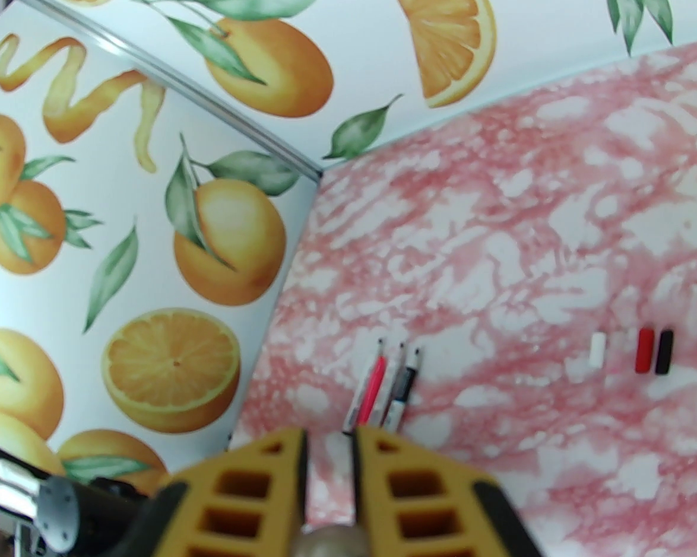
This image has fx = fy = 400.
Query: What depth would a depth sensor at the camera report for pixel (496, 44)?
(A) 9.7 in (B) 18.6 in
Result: (B) 18.6 in
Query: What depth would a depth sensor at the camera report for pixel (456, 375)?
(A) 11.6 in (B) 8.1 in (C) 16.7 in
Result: (C) 16.7 in
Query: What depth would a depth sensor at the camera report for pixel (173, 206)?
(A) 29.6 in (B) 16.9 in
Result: (A) 29.6 in
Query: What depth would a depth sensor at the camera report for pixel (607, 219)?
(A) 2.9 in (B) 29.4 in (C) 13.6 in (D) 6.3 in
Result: (C) 13.6 in
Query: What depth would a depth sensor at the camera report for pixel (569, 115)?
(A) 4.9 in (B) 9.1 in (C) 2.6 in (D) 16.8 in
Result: (D) 16.8 in
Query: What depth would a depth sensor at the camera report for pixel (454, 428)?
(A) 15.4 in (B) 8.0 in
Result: (A) 15.4 in
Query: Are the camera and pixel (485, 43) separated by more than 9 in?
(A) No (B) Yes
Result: (B) Yes
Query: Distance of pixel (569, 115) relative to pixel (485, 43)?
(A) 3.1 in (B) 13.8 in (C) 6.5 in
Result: (C) 6.5 in
